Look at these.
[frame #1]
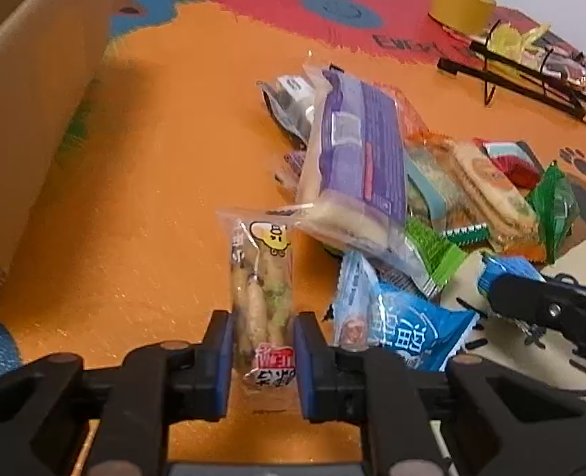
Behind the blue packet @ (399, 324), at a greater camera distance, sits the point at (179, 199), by 52 millimetres.
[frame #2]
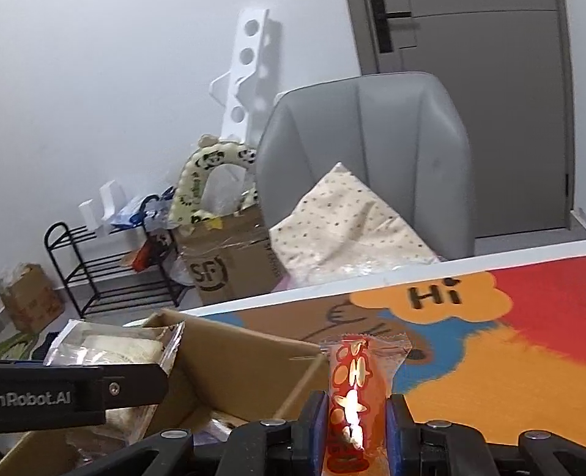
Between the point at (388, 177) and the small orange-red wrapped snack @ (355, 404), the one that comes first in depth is the small orange-red wrapped snack @ (355, 404).
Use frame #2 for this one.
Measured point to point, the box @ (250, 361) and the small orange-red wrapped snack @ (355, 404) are 176 millimetres apart.
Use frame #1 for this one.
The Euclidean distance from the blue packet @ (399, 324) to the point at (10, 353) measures 151 millimetres.
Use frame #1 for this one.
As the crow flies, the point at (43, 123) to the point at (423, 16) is 531 millimetres.
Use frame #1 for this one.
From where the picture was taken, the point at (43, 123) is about 190 millimetres away.
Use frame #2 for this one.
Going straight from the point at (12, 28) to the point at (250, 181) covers 1514 millimetres.
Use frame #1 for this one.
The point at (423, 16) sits 588 millimetres from the camera.
